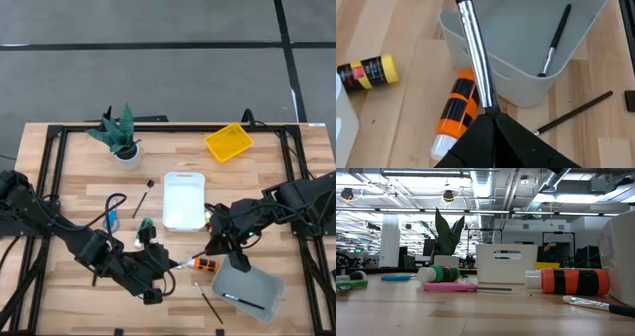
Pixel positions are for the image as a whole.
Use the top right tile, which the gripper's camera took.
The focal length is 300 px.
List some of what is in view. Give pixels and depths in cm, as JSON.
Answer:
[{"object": "small yellow bottle", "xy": [366, 74], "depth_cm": 33.0}, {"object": "thin dark brush", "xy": [466, 17], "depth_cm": 11.2}, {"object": "orange bottle", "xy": [459, 107], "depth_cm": 31.1}]

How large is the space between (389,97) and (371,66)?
0.139 feet

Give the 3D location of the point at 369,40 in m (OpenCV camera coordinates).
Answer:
(-0.155, -0.058, 0.392)

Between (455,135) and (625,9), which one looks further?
(625,9)

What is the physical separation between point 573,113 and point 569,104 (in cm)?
1.2

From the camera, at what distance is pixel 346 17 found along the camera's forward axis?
41.0 cm

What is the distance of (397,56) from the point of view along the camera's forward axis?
38.0 cm

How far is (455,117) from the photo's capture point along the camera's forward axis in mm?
306

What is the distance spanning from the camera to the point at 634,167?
0.322 m

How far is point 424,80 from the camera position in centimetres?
36.4

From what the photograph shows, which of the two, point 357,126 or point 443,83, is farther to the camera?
point 443,83

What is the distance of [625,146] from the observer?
333 millimetres

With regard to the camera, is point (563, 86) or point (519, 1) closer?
point (563, 86)

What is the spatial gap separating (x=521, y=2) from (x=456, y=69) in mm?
143

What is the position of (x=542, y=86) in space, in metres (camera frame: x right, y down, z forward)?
(0.054, 0.002, 0.294)

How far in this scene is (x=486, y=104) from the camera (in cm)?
10.9

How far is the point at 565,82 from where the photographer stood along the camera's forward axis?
1.216ft

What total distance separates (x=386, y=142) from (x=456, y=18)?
158 millimetres
